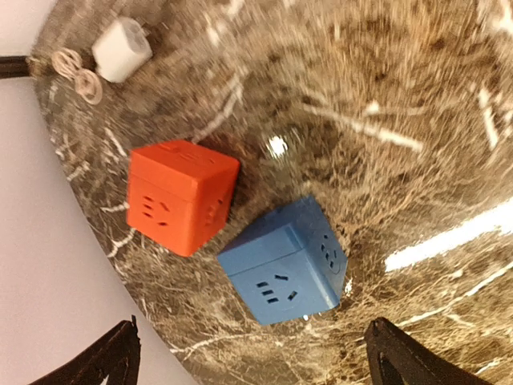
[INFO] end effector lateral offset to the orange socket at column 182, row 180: left: 4.3 cm
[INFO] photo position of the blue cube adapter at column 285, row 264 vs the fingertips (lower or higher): higher
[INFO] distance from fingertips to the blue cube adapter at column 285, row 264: 6.0 cm
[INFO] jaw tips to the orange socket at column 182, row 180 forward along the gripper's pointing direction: 8.7 cm
